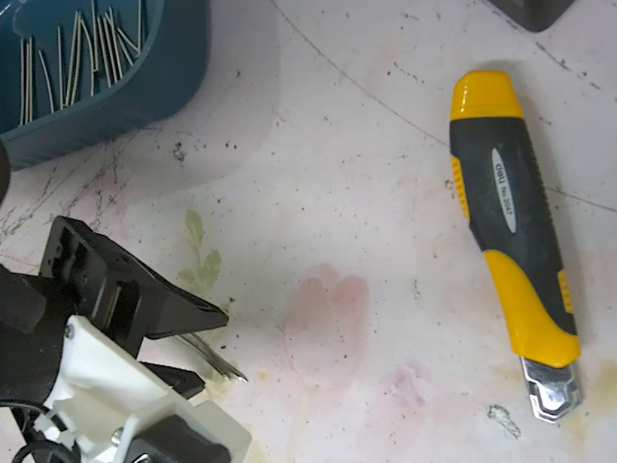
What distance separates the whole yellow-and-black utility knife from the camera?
23.6 centimeters

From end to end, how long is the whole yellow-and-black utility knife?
15.7 centimeters

